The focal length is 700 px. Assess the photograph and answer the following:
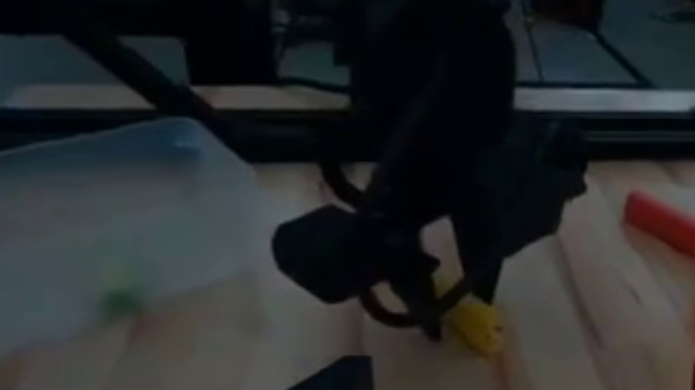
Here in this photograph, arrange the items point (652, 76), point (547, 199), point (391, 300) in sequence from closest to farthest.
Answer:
point (547, 199), point (391, 300), point (652, 76)

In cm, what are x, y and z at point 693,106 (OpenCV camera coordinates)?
(37.9, -10.0, 72.7)

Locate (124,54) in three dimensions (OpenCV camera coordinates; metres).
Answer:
(-0.170, -0.108, 0.597)

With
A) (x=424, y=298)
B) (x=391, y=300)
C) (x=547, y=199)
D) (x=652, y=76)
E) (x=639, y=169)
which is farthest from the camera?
(x=652, y=76)

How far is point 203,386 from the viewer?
0.393 meters

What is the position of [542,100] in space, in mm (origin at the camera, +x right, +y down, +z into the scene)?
(208, -101, 732)

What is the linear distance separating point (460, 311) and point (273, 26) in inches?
22.58

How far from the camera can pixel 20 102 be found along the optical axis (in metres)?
0.724

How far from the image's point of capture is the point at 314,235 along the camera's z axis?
1.194 feet

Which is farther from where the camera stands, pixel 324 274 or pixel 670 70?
pixel 670 70

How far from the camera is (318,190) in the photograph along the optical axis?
0.582 m

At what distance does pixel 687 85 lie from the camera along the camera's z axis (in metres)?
3.042

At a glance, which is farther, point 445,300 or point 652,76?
point 652,76

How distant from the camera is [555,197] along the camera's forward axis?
33.1 cm

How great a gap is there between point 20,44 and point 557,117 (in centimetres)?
61.1

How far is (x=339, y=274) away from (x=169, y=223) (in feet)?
0.456

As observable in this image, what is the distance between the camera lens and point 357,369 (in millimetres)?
99

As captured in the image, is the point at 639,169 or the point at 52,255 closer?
the point at 52,255

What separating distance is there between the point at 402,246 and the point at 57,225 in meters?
0.284

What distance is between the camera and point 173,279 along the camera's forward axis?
1.510 feet

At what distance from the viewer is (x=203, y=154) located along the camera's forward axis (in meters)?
0.532

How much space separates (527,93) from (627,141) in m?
0.153

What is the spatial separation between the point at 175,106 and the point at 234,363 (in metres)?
0.263
